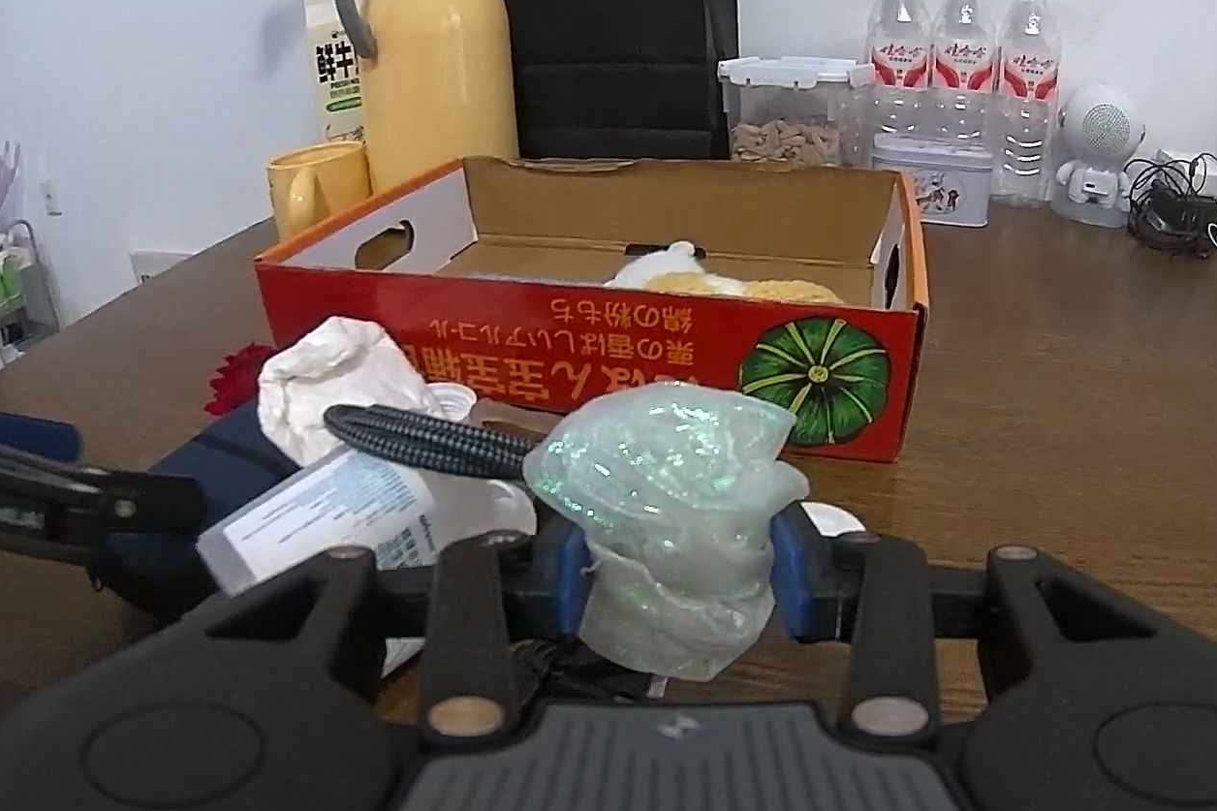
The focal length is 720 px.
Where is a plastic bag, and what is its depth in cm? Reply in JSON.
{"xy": [671, 477], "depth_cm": 12.9}
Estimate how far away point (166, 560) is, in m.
0.182
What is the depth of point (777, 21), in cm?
68.3
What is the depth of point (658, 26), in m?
0.608
